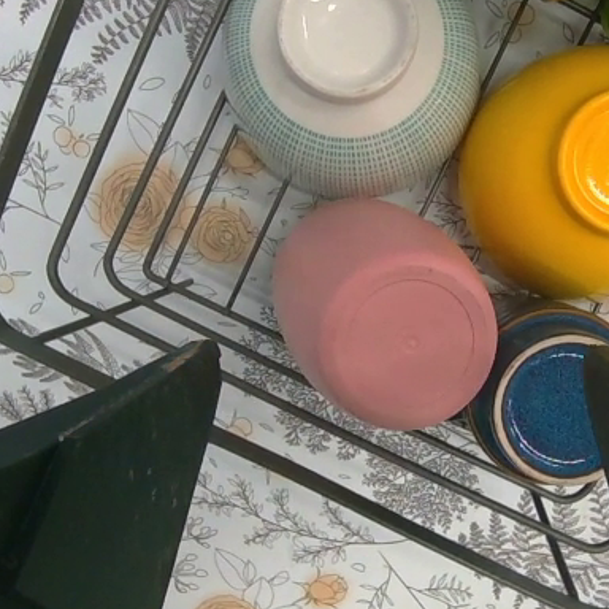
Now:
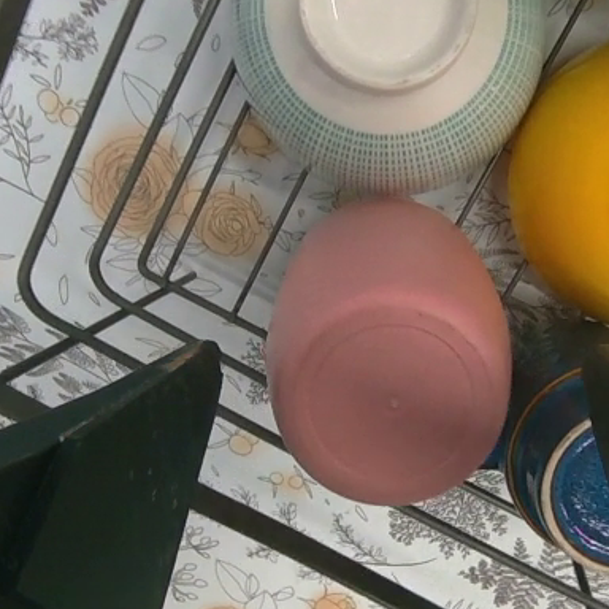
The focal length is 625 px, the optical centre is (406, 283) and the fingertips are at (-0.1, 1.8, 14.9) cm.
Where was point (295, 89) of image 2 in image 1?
[277, 104]
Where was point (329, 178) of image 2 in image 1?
[307, 184]
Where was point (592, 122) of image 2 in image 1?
[518, 120]
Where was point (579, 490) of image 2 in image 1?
[526, 410]
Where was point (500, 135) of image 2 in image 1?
[447, 139]
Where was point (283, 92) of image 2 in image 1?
[266, 108]
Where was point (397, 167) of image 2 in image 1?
[363, 166]
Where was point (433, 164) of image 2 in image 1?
[393, 162]
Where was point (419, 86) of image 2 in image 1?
[376, 94]
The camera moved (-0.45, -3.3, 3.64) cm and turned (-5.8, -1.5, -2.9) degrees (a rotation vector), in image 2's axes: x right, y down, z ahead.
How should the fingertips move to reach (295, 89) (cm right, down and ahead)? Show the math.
Match in image 1: (277, 104)
Lens distortion: small
Without the rotation = (277, 104) rotated by (5.8, 1.5, 2.9) degrees = (301, 28)
Parallax in y = 28 - 89 = -61 px
Pixels from centre = 28 - 283 = -255 px
Depth = (focal length * move down - pixels from centre * move ahead) / parallax = (625 * (-3.3) - (-255) * 3.64) / (-61) = (-2062.5 - (-928.2)) / (-61) = -1134.3 / (-61) = 18.6 cm
Right of the camera = (x - centre x) * depth / focal length = (295 - 406) * 18.6 / 625 = -3.3 cm
Down from the camera = (y - centre y) * depth / focal length = (89 - 283) * 18.6 / 625 = -5.8 cm
From the fingertips = (right, down, depth) - fingertips = (-3.3, -5.8, 18.6) - (-0.1, 1.8, 14.9) = (-3.2, -7.6, 3.7) cm
Between the fingers? no
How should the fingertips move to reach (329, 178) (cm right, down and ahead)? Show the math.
Match in image 1: (307, 184)
Lens distortion: small
Without the rotation = (307, 184) rotated by (5.8, 1.5, 2.9) degrees = (329, 114)
Parallax in y = 114 - 178 = -64 px
Pixels from centre = 114 - 283 = -169 px
Depth = (focal length * move down - pixels from centre * move ahead) / parallax = (625 * (-3.3) - (-169) * 3.64) / (-64) = (-2062.5 - (-615.16)) / (-64) = -1447.34 / (-64) = 22.6 cm
Right of the camera = (x - centre x) * depth / focal length = (329 - 406) * 22.6 / 625 = -2.8 cm
Down from the camera = (y - centre y) * depth / focal length = (178 - 283) * 22.6 / 625 = -3.8 cm
From the fingertips = (right, down, depth) - fingertips = (-2.8, -3.8, 22.6) - (-0.1, 1.8, 14.9) = (-2.7, -5.6, 7.7) cm
Between the fingers? no
